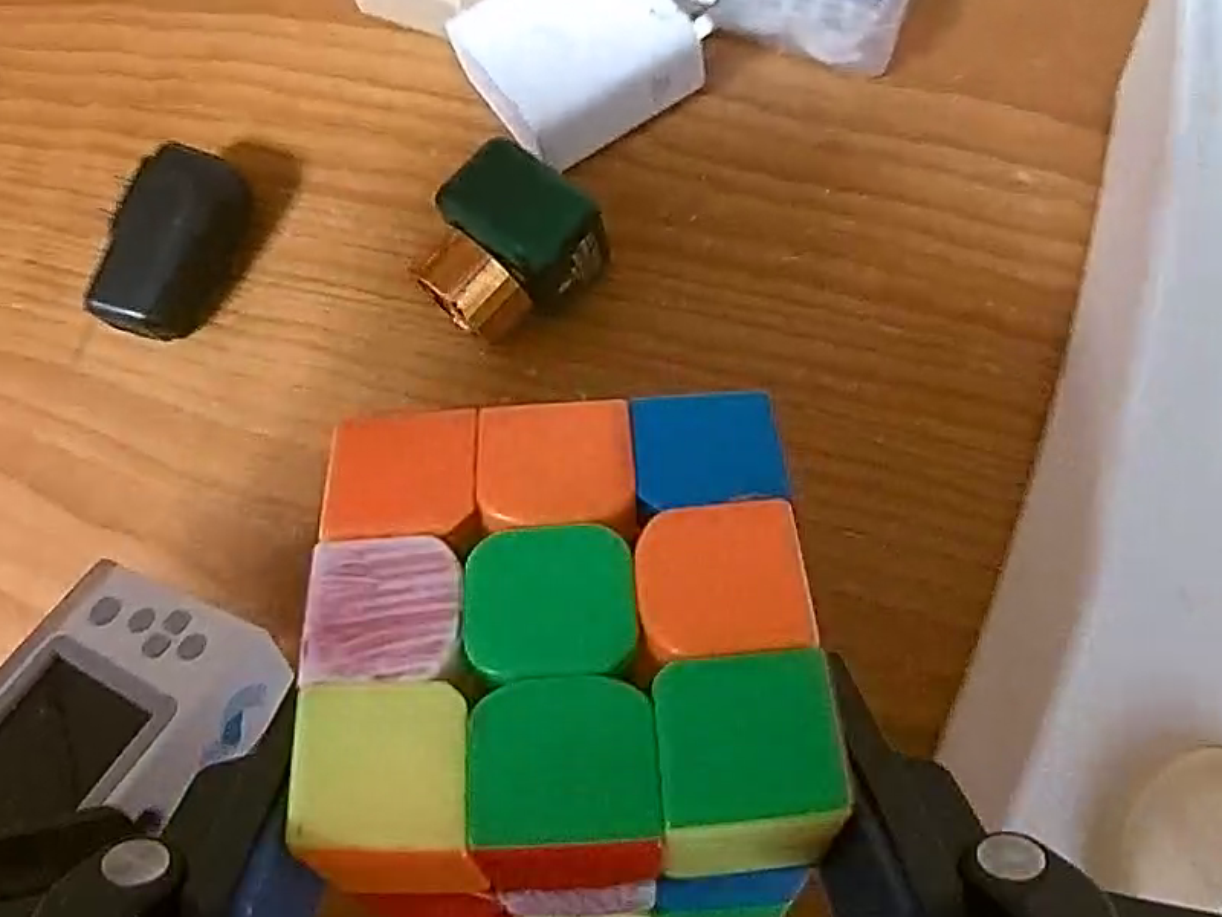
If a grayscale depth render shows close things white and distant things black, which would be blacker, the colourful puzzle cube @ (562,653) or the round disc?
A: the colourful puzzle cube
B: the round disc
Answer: B
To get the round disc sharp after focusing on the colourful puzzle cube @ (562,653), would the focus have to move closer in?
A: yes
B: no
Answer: B
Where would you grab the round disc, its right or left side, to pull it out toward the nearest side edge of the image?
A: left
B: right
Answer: B
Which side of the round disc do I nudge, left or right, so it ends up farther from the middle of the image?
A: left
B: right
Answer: A
